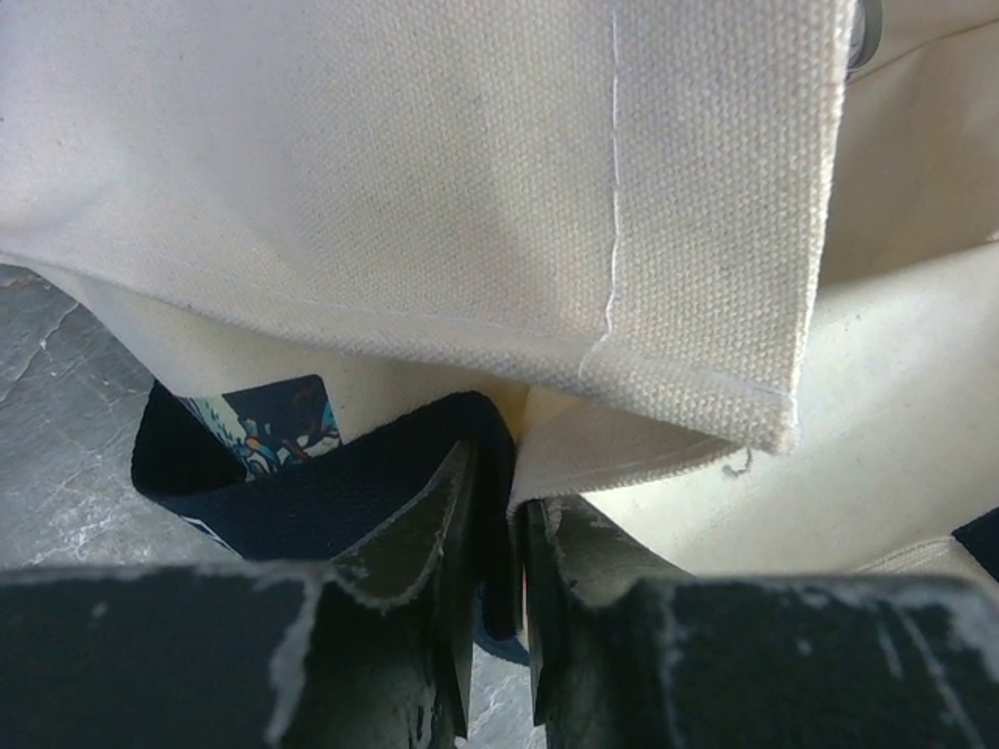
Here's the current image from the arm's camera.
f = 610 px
Which way must you shift to be aligned with the navy strap seen at (312, 500): left or right? Left.
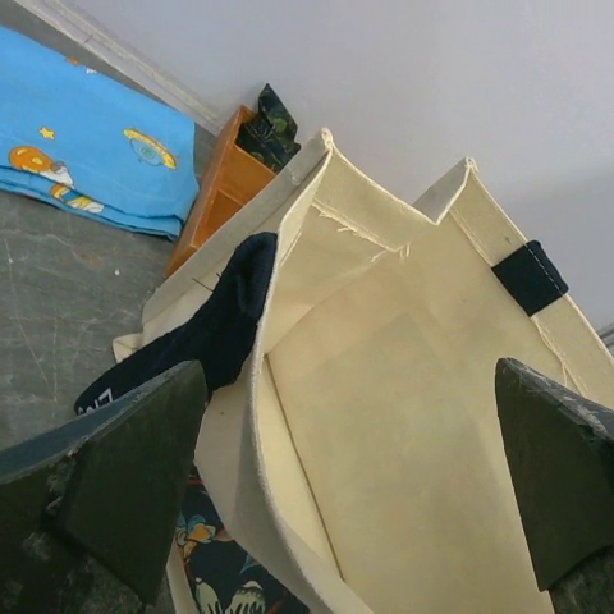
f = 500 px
Which way must you shift to be aligned with the navy handle seen at (214, 333): left or right? Left.
